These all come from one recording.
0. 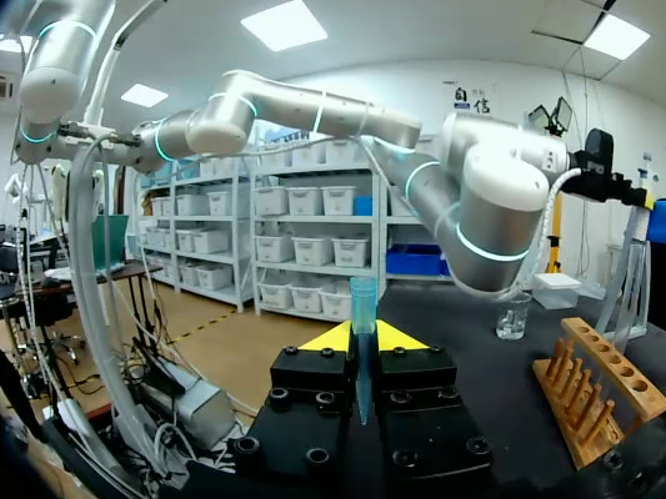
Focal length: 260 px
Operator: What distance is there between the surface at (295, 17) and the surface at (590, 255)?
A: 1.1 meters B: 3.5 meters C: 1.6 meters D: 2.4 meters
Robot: B: 3.5 meters
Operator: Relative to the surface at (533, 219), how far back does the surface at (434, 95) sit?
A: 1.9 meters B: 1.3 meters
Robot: A: 1.9 meters
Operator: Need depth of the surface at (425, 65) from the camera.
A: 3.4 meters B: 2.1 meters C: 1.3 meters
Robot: B: 2.1 meters
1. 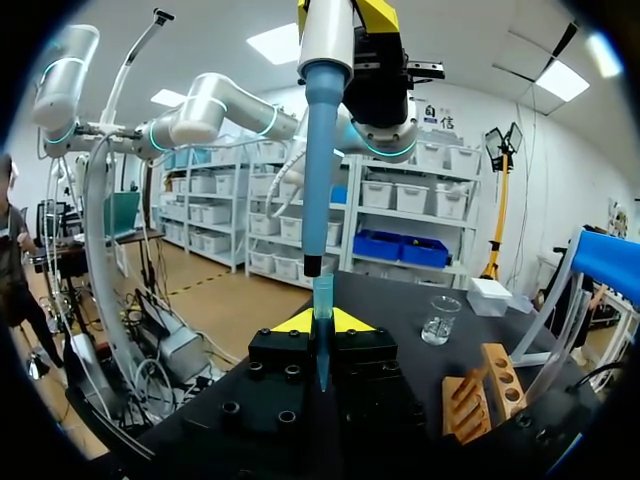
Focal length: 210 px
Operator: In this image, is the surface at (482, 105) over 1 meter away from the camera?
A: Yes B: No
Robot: A: Yes
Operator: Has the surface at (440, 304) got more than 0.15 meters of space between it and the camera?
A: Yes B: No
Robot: A: Yes
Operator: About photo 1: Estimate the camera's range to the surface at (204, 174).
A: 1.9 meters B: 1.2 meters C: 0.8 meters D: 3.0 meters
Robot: D: 3.0 meters
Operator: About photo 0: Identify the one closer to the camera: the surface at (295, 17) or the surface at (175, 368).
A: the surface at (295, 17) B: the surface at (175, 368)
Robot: B: the surface at (175, 368)
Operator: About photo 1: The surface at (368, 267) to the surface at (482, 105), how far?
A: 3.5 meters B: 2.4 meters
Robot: B: 2.4 meters
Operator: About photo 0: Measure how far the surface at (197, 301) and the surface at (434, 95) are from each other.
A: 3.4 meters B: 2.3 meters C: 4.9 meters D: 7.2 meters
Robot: A: 3.4 meters
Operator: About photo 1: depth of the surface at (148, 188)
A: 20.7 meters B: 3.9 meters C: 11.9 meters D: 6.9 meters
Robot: B: 3.9 meters
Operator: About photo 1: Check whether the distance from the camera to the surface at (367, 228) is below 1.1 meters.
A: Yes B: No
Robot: B: No
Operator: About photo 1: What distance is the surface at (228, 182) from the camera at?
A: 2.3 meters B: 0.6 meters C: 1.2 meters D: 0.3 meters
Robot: A: 2.3 meters
